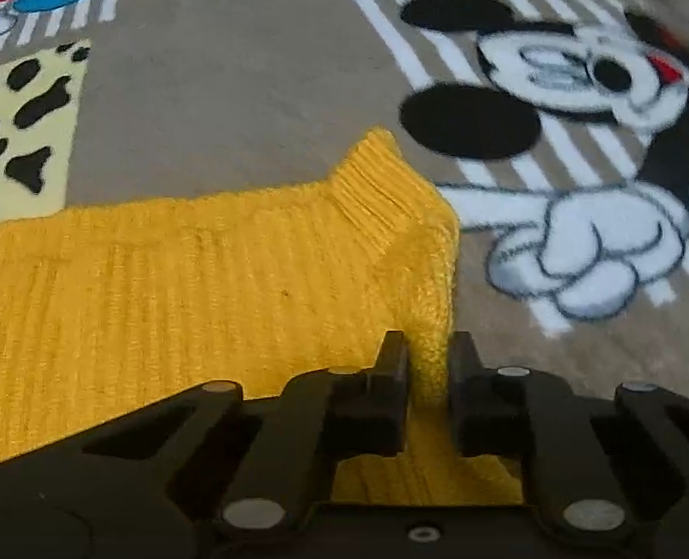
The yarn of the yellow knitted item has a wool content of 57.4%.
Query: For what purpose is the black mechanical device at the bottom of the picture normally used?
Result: It is normally used to grip and hold objects.
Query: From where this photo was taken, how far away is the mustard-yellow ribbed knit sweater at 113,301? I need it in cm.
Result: 20.6 cm.
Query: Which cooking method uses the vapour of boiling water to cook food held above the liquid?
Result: Steaming
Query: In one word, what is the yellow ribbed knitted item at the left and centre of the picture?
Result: Garment
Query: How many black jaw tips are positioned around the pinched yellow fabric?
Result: Two jaw tips
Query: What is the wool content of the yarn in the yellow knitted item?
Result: The wool content of the yarn is 57.4%.
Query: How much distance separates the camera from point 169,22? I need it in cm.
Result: 33.9 cm.
